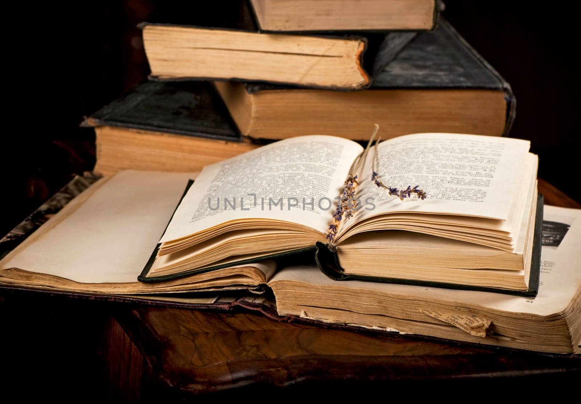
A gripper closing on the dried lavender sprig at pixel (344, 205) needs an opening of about 13 millimeters.
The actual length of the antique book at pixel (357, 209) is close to 244 millimeters.
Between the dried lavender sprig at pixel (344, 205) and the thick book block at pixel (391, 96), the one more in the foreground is the dried lavender sprig.
